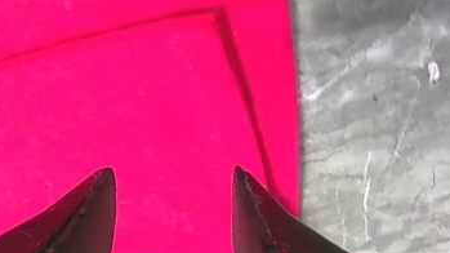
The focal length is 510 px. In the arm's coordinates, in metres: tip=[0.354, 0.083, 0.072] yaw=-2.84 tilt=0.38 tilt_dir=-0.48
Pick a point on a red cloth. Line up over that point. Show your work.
Red cloth: pixel (19, 1)
Spot straight below the gripper: (219, 80)
Gap right in the picture ~ -0.080 m
Gap up in the picture ~ 0.025 m
Picture right, in the arm's axes = (cos(yaw), sin(yaw)) = (cos(-2.84), sin(-2.84)) = (-0.955, -0.297)
Picture up, in the arm's axes = (-sin(yaw), cos(yaw)) = (0.297, -0.955)
Move = gap right * picture right + gap up * picture up = -0.080 * (-0.955, -0.297) + 0.025 * (0.297, -0.955) = (0.084, 0.000) m
Goal = tip + move = (0.354, 0.083) + (0.084, 0.000) = (0.438, 0.083) m
Length of the move = sqrt(0.084**2 + 0.000**2) = 0.084 m
Lined up before moving (within 0.02 m)? 0.084 >= 0.02, so no
